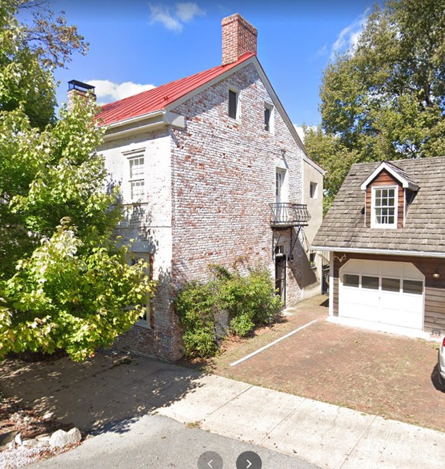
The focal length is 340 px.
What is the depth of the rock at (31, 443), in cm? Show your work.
Opposite edges: (22, 442), (38, 442)
True size ≈ 30.2 cm
Size in the image = 38 - 22 = 16 px
Distance from the camera = focal length * true size / size in the image = 340 * 30.2 / 16 = 641.8 cm
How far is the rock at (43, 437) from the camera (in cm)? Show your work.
Opposite edges: (35, 438), (50, 435)
True size ≈ 29.7 cm
Size in the image = sqrt((50 - 35)^2 + (438 - 435)^2) = 15 px
Distance from the camera = focal length * true size / size in the image = 340 * 29.7 / 15 = 673.2 cm
